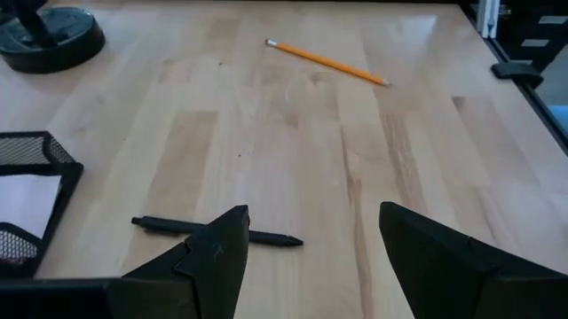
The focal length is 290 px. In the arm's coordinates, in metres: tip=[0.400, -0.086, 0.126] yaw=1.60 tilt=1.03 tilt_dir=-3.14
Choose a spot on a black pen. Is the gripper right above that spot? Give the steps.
Black pen: at (156, 224)
Going straight down, the gripper lands at: (295, 300)
Error right in the picture ≈ -0.116 m
Error up in the picture ≈ 0.058 m
Picture right, in the arm's axes = (cos(yaw), sin(yaw)) = (cos(1.60), sin(1.60)) = (-0.029, 1.000)
Picture up, in the arm's axes = (-sin(yaw), cos(yaw)) = (-1.000, -0.029)
Move = error right × picture right + error up × picture up = -0.116 × (-0.029, 1.000) + 0.058 × (-1.000, -0.029) = (-0.055, -0.118) m
Goal = tip + move = (0.400, -0.086) + (-0.055, -0.118) = (0.345, -0.204) m
Distance to move = √((-0.055)² + (-0.118)²) = 0.130 m
Lined up (within 0.02 m)? 0.130 ≥ 0.02, so no
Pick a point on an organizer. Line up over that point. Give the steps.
Organizer: at (32, 153)
Going straight down, the gripper lands at: (295, 300)
Error right in the picture ≈ -0.239 m
Error up in the picture ≈ 0.116 m
Picture right, in the arm's axes = (cos(yaw), sin(yaw)) = (cos(1.60), sin(1.60)) = (-0.029, 1.000)
Picture up, in the arm's axes = (-sin(yaw), cos(yaw)) = (-1.000, -0.029)
Move = error right × picture right + error up × picture up = -0.239 × (-0.029, 1.000) + 0.116 × (-1.000, -0.029) = (-0.109, -0.242) m
Goal = tip + move = (0.400, -0.086) + (-0.109, -0.242) = (0.291, -0.328) m
Distance to move = √((-0.109)² + (-0.242)²) = 0.265 m
Lined up before moving (within 0.02 m)? 0.265 ≥ 0.02, so no
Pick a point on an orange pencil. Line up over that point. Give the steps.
Orange pencil: at (326, 61)
Going straight down, the gripper lands at: (295, 300)
Error right in the picture ≈ 0.048 m
Error up in the picture ≈ 0.297 m
Picture right, in the arm's axes = (cos(yaw), sin(yaw)) = (cos(1.60), sin(1.60)) = (-0.029, 1.000)
Picture up, in the arm's axes = (-sin(yaw), cos(yaw)) = (-1.000, -0.029)
Move = error right × picture right + error up × picture up = 0.048 × (-0.029, 1.000) + 0.297 × (-1.000, -0.029) = (-0.298, 0.039) m
Goal = tip + move = (0.400, -0.086) + (-0.298, 0.039) = (0.102, -0.047) m
Distance to move = √((-0.298)² + 0.039²) = 0.301 m
Lined up before moving (within 0.02 m)? 0.301 ≥ 0.02, so no
